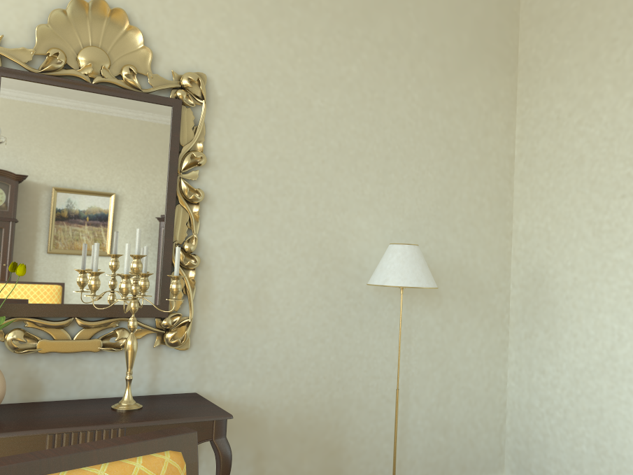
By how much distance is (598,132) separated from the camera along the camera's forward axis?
3619 millimetres

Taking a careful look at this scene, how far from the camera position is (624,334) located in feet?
11.1

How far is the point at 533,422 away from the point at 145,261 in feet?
8.60

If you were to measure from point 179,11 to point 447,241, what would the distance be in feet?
6.72

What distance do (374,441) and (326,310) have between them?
0.83m

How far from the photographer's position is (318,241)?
3424 millimetres

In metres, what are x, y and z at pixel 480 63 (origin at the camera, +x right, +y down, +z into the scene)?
(1.07, -1.14, 4.04)

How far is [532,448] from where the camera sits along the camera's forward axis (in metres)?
3.89

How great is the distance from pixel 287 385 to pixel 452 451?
4.15 feet

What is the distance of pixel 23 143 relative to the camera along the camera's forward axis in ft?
8.77

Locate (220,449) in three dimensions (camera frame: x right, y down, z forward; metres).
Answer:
(-0.39, 0.87, 2.56)

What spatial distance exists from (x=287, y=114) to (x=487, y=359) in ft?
6.72

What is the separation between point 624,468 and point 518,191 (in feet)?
5.85

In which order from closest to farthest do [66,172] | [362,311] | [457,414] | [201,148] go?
[66,172], [201,148], [362,311], [457,414]

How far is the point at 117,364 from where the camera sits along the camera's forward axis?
2.89 m

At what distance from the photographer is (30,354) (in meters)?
2.72

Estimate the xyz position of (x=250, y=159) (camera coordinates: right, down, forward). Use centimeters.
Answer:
(-34, -41, 324)

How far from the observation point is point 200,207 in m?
3.10

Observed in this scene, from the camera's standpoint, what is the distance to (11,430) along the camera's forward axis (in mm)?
2223

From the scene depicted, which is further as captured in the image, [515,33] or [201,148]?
[515,33]

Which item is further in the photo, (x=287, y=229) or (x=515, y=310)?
(x=515, y=310)

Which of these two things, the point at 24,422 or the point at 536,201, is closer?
the point at 24,422

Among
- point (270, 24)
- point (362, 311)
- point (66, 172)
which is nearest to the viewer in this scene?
point (66, 172)
